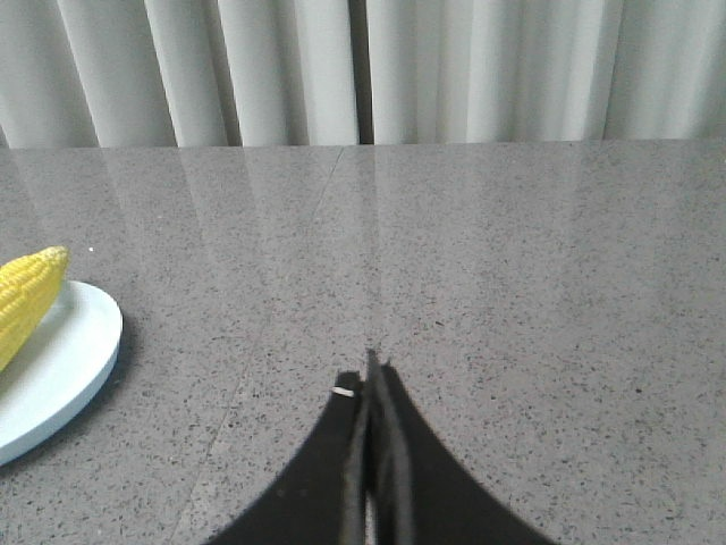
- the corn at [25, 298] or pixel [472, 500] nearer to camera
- Pixel [472, 500].
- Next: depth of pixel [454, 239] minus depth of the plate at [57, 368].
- 121 millimeters.
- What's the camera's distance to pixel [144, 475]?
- 295 millimeters.
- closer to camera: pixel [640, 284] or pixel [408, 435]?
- Pixel [408, 435].
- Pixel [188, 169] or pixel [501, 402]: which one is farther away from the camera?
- Pixel [188, 169].
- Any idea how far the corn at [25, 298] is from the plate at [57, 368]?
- 51 millimeters.
